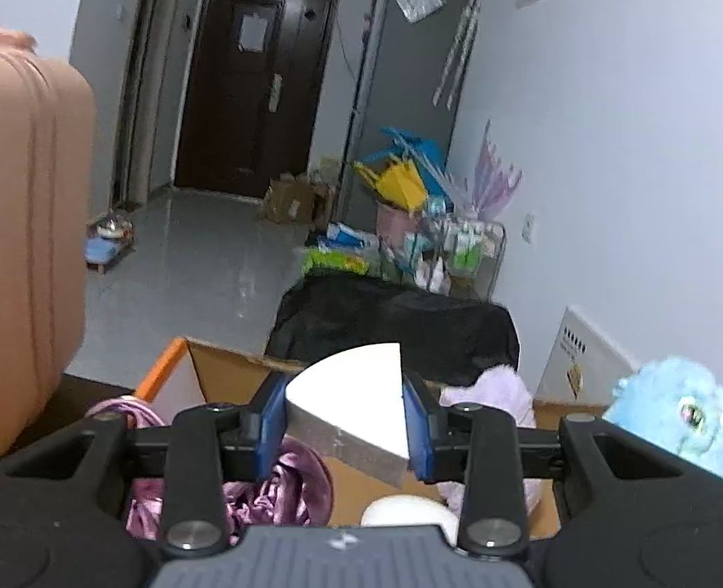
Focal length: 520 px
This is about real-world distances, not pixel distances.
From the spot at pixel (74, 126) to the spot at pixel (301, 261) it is 279 cm.
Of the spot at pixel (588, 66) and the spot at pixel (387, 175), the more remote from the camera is the spot at pixel (387, 175).
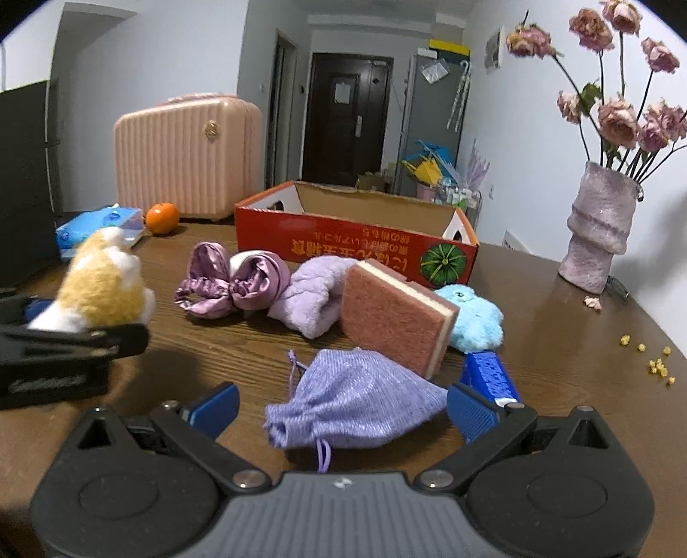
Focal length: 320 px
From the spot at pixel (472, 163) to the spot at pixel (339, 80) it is 301 cm.
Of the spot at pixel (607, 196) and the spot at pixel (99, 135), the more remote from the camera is the spot at pixel (99, 135).
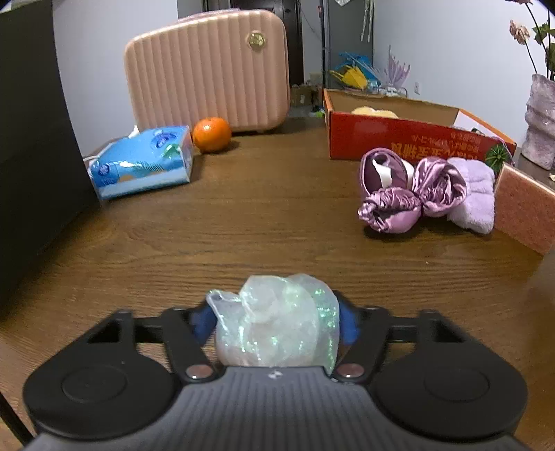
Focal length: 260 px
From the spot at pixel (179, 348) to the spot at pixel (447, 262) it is 22 cm.
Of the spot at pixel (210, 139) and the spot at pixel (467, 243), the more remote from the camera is the spot at pixel (210, 139).
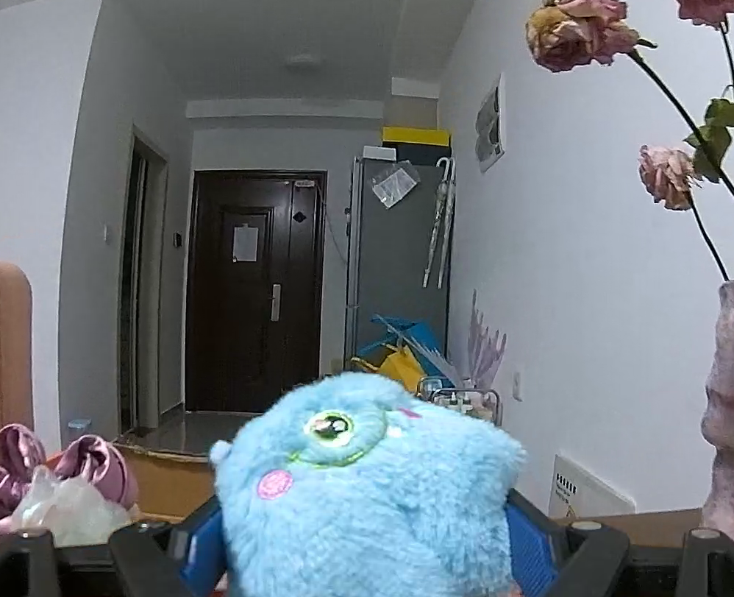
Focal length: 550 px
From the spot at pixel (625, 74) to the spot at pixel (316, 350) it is 395 cm.
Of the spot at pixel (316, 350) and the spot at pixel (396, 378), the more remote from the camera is the spot at pixel (316, 350).
